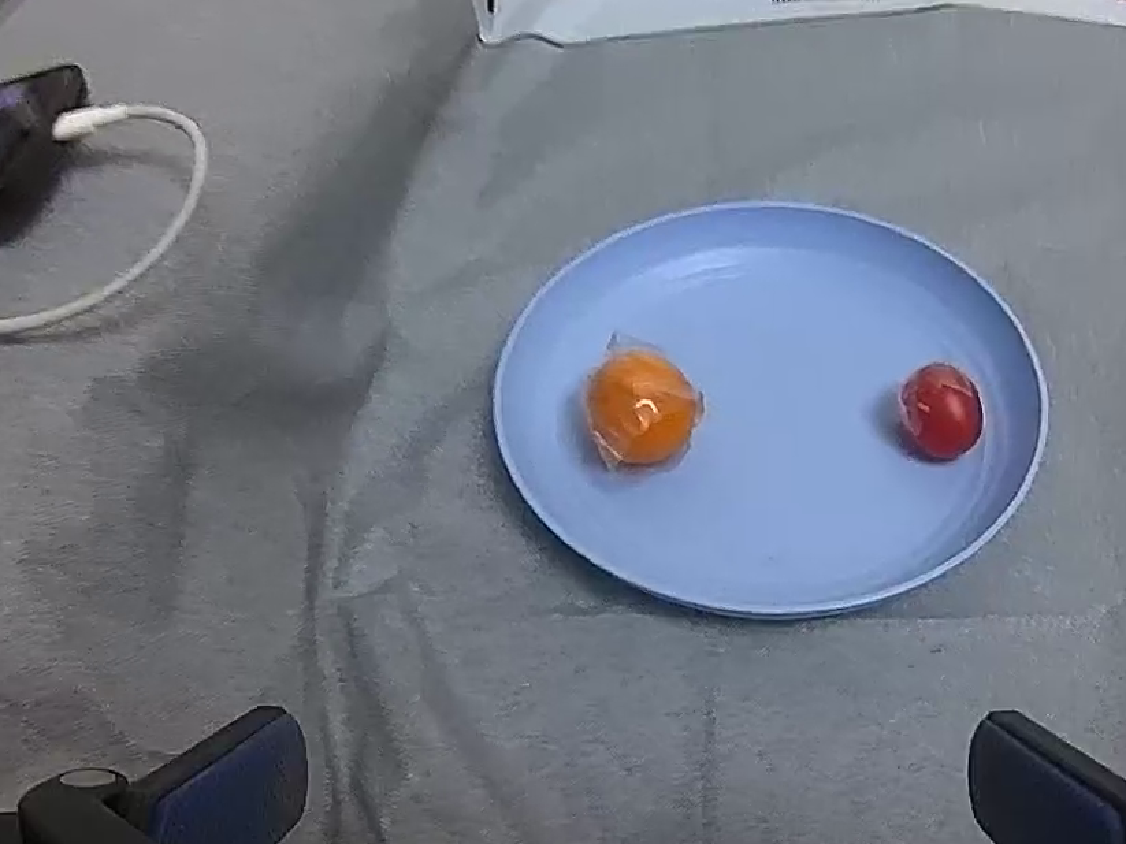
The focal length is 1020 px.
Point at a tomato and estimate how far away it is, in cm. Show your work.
Pixel: (940, 412)
Edge pixels: (938, 362), (942, 463)
Size in pixels = sqrt((942 - 938)^2 + (463 - 362)^2) = 101 px
True size: about 3.6 cm
Distance = focal length * true size / size in pixels = 1020 * 3.6 / 101 = 36.4 cm
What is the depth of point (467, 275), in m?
0.443
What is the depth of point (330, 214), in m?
0.344
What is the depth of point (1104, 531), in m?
0.334
